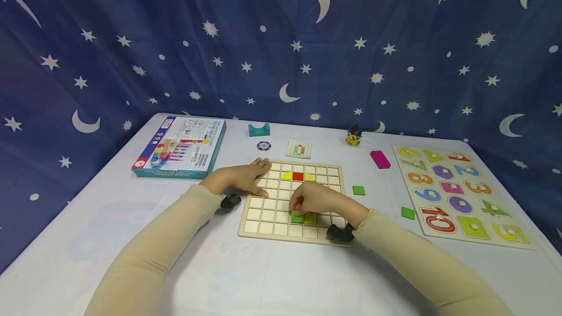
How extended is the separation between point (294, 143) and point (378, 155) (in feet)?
0.78

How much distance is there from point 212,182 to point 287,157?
0.24m

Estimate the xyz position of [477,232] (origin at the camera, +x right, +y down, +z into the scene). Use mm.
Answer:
(409, 171, 437)

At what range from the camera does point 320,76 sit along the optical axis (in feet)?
1.80

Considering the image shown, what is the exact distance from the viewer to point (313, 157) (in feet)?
1.87

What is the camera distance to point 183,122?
59.3 cm

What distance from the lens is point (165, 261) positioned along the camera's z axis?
30.3cm

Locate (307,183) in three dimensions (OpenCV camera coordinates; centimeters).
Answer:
(5.1, 5.3, 39.8)

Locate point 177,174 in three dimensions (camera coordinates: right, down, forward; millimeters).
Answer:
(-236, 41, 477)

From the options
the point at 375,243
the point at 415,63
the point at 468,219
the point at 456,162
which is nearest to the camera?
the point at 375,243

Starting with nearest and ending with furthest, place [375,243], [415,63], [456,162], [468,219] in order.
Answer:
[375,243] < [468,219] < [415,63] < [456,162]

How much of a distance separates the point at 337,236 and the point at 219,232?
223mm

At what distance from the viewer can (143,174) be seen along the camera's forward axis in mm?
476

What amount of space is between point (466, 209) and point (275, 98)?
55.5cm

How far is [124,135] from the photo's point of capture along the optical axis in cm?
57.3

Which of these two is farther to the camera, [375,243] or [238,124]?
[238,124]

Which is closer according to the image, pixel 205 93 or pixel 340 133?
pixel 205 93

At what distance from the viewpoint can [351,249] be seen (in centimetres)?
39.9

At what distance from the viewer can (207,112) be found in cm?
65.0

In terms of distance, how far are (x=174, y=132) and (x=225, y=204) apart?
0.955 feet

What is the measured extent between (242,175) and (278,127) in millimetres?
292

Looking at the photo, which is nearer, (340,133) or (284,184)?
(284,184)

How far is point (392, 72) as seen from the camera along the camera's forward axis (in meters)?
0.54
